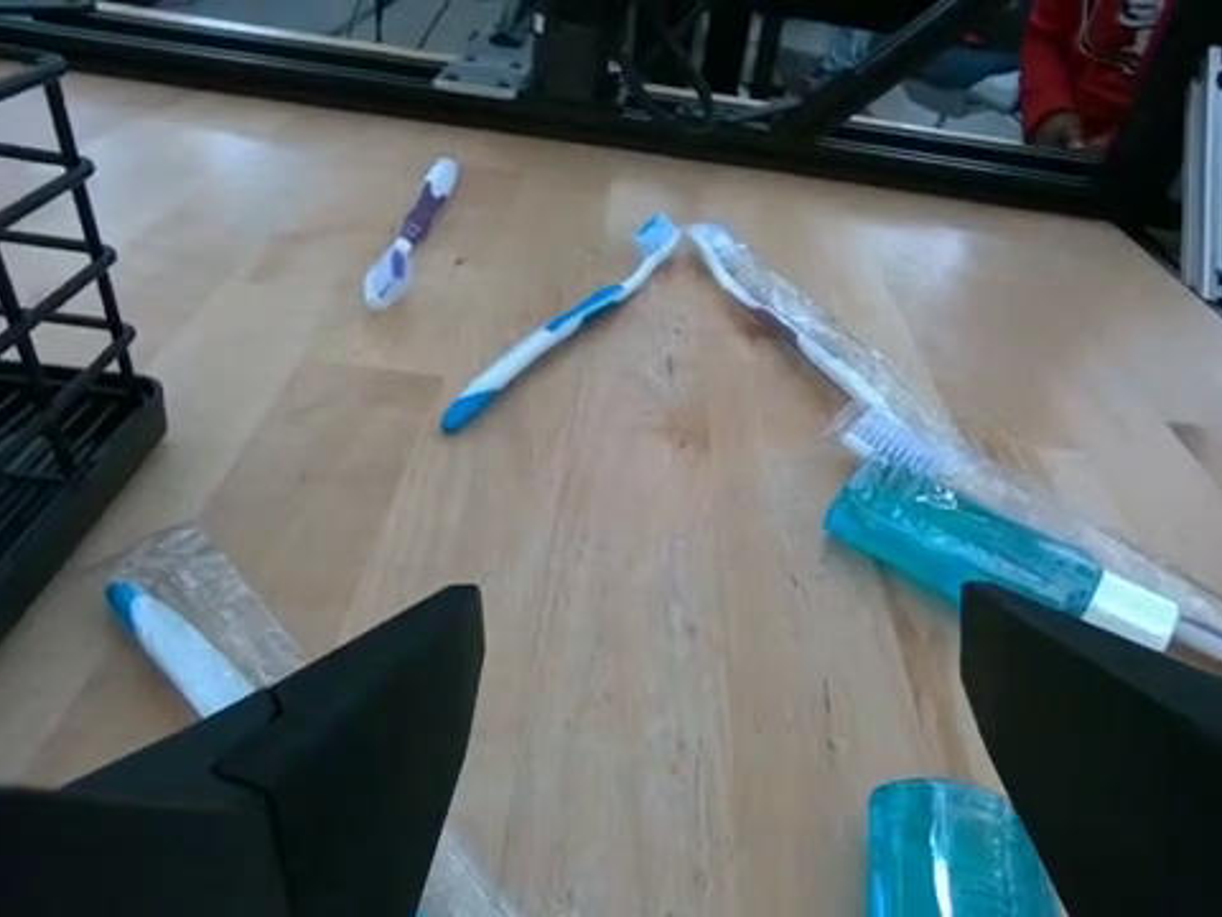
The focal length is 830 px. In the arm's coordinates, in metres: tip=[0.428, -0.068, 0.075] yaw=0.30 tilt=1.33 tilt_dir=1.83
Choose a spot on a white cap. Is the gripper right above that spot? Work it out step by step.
White cap: at (1131, 612)
Spot straight below the gripper: (633, 909)
Error right in the picture: about 0.123 m
Error up in the picture: about 0.071 m
Picture right, in the arm's axes = (cos(yaw), sin(yaw)) = (cos(0.30), sin(0.30)) = (0.955, 0.296)
Picture up, in the arm's axes = (-sin(yaw), cos(yaw)) = (-0.296, 0.955)
Move = error right * picture right + error up * picture up = 0.123 * (0.955, 0.296) + 0.071 * (-0.296, 0.955) = (0.096, 0.104) m
Goal = tip + move = (0.428, -0.068) + (0.096, 0.104) = (0.524, 0.036) m
Distance to move = sqrt(0.096^2 + 0.104^2) = 0.142 m
Lined up (within 0.02 m)? 0.142 >= 0.02, so no
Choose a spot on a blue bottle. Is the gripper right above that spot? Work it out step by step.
Blue bottle: at (899, 513)
Spot straight below the gripper: (633, 909)
Error right in the picture: about 0.072 m
Error up in the picture: about 0.104 m
Picture right, in the arm's axes = (cos(yaw), sin(yaw)) = (cos(0.30), sin(0.30)) = (0.955, 0.296)
Picture up, in the arm's axes = (-sin(yaw), cos(yaw)) = (-0.296, 0.955)
Move = error right * picture right + error up * picture up = 0.072 * (0.955, 0.296) + 0.104 * (-0.296, 0.955) = (0.038, 0.121) m
Goal = tip + move = (0.428, -0.068) + (0.038, 0.121) = (0.466, 0.053) m
Distance to move = sqrt(0.038^2 + 0.121^2) = 0.127 m
Lined up (within 0.02 m)? 0.127 >= 0.02, so no
